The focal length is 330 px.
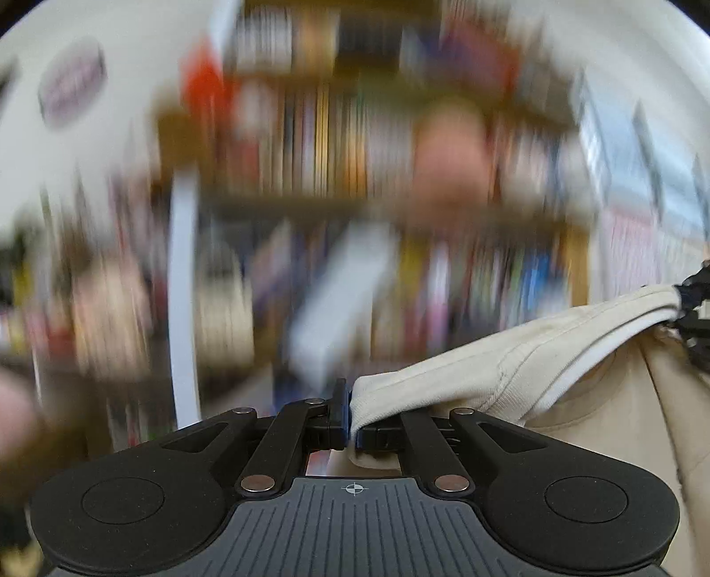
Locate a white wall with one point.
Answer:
(111, 67)

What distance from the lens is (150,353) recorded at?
0.474m

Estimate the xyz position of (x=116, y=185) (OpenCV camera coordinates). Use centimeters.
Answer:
(-48.7, -24.6, 51.3)

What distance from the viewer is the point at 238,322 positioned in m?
0.517

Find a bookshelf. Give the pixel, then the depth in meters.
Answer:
[337, 147], 0.588 meters

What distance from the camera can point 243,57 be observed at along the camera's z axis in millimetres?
541

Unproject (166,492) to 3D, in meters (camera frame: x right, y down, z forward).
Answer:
(-0.038, 0.037, 0.051)

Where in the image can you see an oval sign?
(73, 82)

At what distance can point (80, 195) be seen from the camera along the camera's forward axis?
20.01 inches

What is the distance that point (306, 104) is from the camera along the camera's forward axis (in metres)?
0.574

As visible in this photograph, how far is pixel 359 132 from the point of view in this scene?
23.36 inches

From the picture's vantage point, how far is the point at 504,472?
2.38 inches

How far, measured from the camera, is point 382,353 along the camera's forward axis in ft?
1.953

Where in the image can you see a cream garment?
[510,369]

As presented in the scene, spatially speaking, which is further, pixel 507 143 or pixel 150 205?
pixel 507 143

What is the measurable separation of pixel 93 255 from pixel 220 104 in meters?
0.381

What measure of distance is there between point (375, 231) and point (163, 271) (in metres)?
0.384

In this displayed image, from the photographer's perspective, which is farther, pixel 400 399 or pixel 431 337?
pixel 431 337

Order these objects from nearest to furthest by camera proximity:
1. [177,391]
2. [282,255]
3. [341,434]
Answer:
[341,434] → [177,391] → [282,255]

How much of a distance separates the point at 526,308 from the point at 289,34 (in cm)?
78.9

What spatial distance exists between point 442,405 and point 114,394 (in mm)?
584
